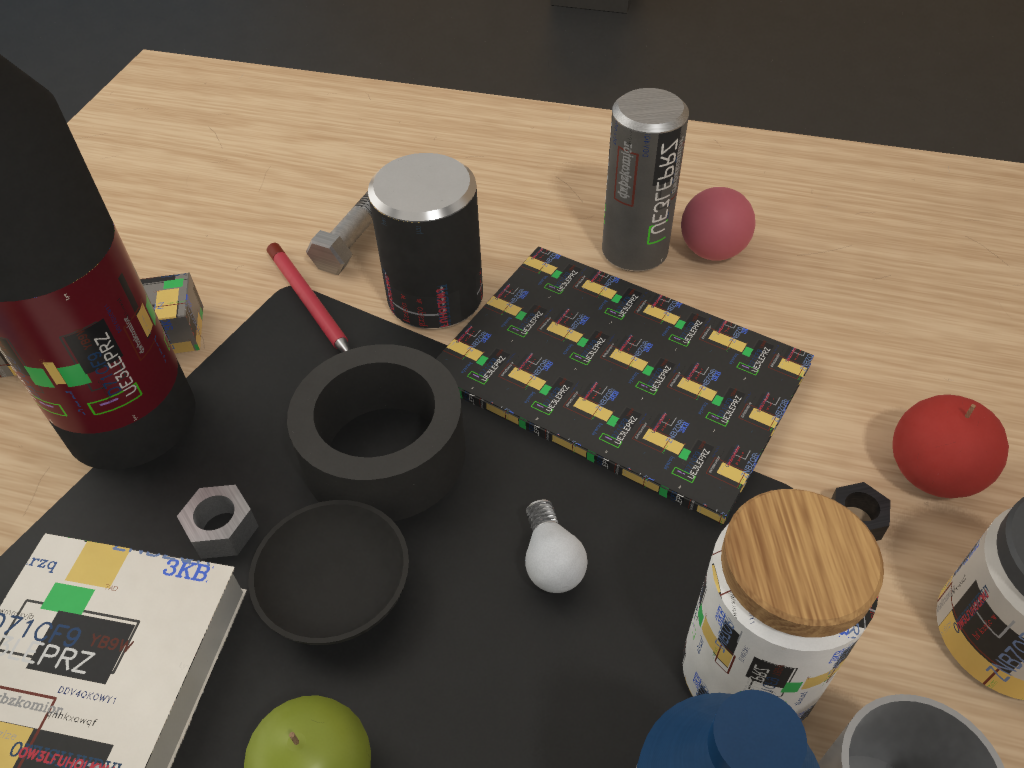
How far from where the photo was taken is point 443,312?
2.105 ft

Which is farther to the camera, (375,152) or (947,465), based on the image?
(375,152)

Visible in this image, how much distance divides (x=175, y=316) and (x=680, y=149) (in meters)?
0.376

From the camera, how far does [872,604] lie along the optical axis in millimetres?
384

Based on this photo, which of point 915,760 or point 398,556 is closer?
point 915,760

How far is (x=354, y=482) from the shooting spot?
1.693 feet

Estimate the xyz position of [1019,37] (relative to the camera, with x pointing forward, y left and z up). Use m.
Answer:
(2.203, -1.275, 0.870)

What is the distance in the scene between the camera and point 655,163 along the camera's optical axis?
612mm

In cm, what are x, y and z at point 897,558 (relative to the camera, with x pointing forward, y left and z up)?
(52.7, -23.2, -10.5)

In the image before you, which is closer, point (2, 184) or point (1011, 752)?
point (2, 184)

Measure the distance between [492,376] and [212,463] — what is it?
197mm

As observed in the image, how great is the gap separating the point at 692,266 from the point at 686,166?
0.434 ft

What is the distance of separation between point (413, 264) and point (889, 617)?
0.372 metres

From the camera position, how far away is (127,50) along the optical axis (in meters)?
2.254

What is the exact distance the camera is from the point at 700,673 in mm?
447

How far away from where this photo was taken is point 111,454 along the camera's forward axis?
0.568 m

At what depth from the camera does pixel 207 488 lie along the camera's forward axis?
545 mm
